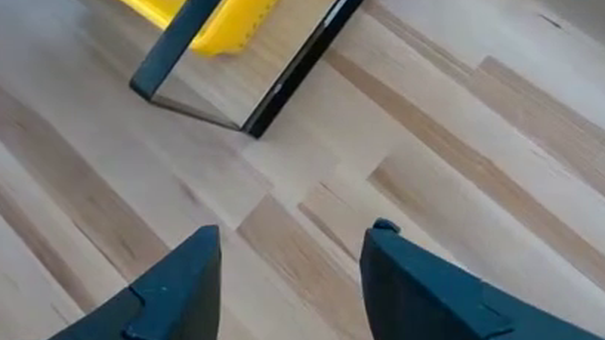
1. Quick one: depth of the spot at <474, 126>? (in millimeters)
331 mm
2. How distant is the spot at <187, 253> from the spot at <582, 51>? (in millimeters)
322 mm
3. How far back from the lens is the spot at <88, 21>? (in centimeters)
37.9 cm
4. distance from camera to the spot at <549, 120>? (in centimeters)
32.4 cm
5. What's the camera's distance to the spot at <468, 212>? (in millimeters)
328 mm
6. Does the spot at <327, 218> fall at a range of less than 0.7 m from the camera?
Yes
